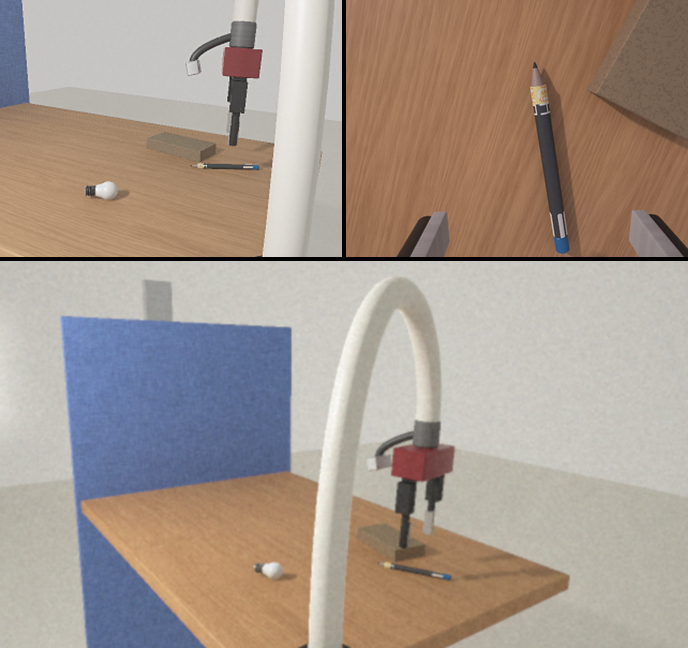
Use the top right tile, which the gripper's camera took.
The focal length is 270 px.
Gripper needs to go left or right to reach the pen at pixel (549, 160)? Right, as far as I can tell.
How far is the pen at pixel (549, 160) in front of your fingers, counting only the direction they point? 0.057 m or so.
